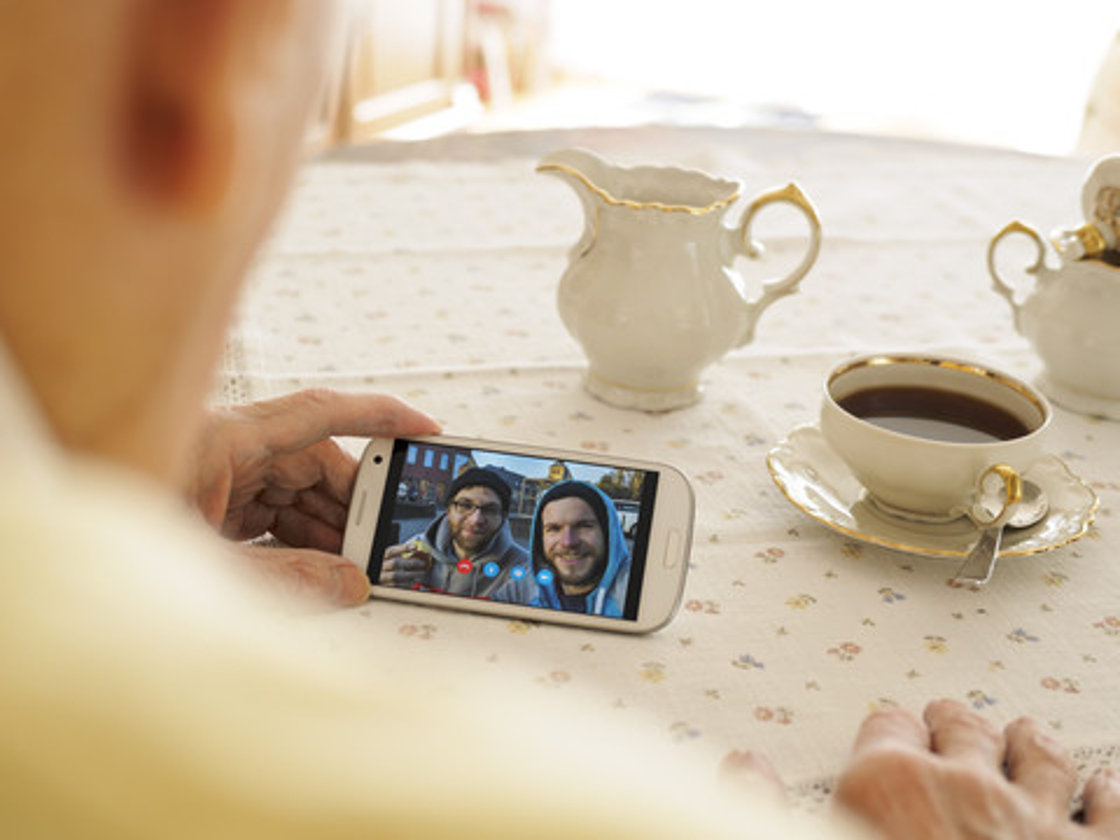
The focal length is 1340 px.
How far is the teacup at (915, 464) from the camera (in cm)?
86.9
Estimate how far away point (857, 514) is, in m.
0.87
